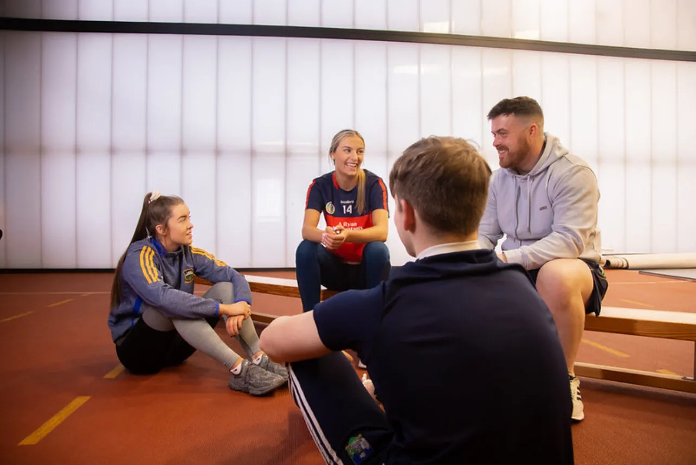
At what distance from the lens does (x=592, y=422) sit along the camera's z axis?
1429 mm

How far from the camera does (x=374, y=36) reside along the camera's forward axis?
5.46 metres

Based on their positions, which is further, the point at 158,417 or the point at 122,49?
the point at 122,49

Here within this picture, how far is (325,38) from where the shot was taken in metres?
5.45

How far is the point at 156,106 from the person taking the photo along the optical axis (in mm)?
5316

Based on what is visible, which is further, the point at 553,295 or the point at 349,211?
the point at 349,211

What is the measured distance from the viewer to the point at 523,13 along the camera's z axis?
5.69m

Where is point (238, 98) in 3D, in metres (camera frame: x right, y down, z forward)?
(-1.42, -1.74, 5.39)

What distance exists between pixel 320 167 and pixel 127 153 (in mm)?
2472

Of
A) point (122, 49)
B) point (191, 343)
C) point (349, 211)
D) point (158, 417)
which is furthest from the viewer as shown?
point (122, 49)

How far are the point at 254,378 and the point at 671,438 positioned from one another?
4.75ft

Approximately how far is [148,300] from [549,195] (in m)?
1.67

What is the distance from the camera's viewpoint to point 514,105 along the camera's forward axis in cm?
168

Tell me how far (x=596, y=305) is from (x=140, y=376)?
1.91 meters

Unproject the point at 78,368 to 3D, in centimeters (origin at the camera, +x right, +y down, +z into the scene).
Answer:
(-124, 63, 192)

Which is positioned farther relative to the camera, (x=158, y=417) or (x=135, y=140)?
(x=135, y=140)

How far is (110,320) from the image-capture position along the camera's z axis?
177 cm

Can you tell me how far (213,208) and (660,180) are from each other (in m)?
6.23

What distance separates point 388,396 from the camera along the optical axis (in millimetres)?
676

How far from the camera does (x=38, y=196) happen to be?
17.2ft

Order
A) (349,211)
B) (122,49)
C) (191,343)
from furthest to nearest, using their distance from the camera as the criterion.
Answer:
(122,49)
(349,211)
(191,343)

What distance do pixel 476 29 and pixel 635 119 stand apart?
259 centimetres

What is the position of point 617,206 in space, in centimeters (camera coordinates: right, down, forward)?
(379, -37, 584)
